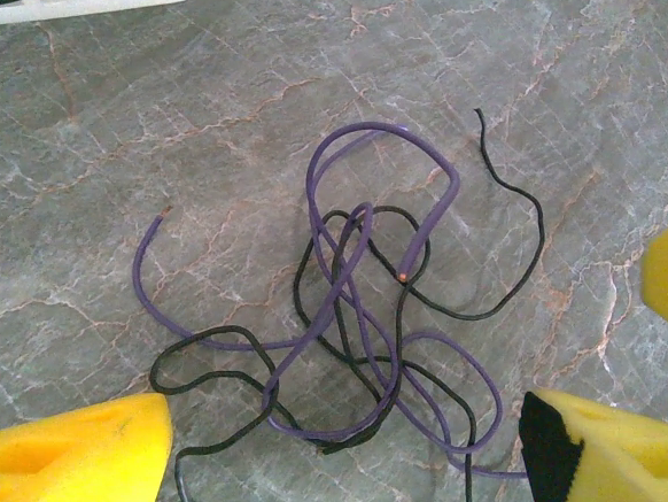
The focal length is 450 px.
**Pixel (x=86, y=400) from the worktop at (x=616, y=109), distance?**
Around 250 millimetres.

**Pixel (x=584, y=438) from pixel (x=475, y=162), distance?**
Around 130 millimetres.

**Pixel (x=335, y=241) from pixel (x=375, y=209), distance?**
Around 20 millimetres.

